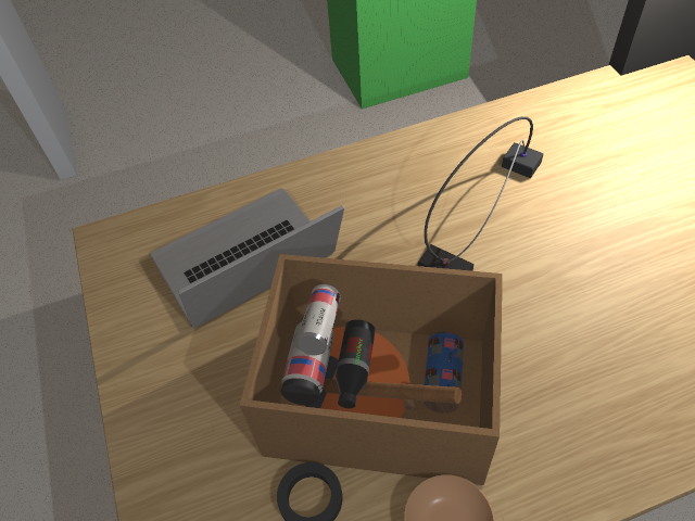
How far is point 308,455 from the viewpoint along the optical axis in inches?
46.19

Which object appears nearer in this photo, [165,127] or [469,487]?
[469,487]

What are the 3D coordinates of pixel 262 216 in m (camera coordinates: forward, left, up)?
(1.549, 0.199, 0.103)

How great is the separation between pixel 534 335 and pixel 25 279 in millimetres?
1764

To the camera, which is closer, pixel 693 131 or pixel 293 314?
pixel 293 314

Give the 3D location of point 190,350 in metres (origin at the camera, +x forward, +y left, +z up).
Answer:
(1.359, 0.321, -0.183)

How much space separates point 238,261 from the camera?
1.218 m

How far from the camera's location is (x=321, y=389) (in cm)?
113.9

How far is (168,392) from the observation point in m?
1.304

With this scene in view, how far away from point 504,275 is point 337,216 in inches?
15.61

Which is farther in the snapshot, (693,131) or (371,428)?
(693,131)

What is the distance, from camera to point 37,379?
2.048 meters

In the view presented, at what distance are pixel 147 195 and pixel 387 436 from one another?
173.2cm

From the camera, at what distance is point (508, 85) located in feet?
9.023

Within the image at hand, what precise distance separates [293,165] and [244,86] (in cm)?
132.4

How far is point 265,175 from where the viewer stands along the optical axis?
164.5cm

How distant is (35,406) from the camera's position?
1993 millimetres

